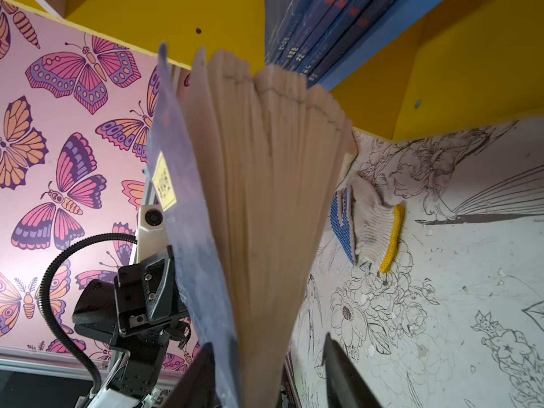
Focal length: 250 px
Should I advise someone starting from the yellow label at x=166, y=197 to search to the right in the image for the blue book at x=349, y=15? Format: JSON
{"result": "yes"}

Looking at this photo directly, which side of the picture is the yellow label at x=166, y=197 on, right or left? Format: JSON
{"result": "left"}

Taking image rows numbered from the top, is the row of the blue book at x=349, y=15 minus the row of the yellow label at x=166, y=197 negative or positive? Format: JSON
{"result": "negative"}

